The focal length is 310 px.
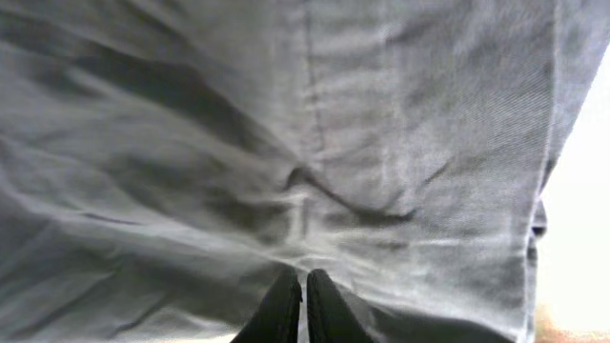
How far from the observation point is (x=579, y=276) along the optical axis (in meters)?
0.160

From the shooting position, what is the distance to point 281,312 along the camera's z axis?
6.5 centimetres

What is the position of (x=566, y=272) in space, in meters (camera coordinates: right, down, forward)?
(0.138, 0.054, 0.160)

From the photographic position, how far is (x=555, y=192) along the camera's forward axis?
0.440ft

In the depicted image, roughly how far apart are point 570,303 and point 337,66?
0.189 m

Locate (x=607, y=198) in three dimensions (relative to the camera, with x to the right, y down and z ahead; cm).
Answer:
(13.1, 1.2, 13.1)

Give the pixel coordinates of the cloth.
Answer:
[305, 143]

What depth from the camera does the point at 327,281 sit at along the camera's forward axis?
8.1 cm

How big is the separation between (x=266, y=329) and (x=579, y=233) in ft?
0.532

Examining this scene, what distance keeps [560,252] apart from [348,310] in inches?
5.80

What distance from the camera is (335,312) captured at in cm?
6.4

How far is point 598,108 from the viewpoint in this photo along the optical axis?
109 mm

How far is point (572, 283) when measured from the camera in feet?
0.537

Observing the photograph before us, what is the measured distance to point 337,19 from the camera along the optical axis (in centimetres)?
10.0
